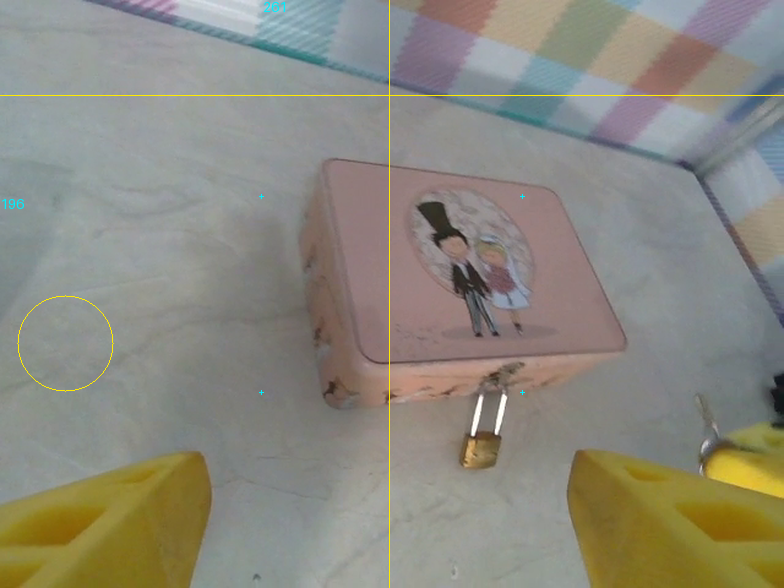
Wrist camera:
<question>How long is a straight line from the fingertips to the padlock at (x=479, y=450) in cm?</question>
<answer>29.9 centimeters</answer>
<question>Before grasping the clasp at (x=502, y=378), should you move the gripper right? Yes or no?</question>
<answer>yes</answer>
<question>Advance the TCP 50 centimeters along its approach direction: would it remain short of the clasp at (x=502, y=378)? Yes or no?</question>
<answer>no</answer>
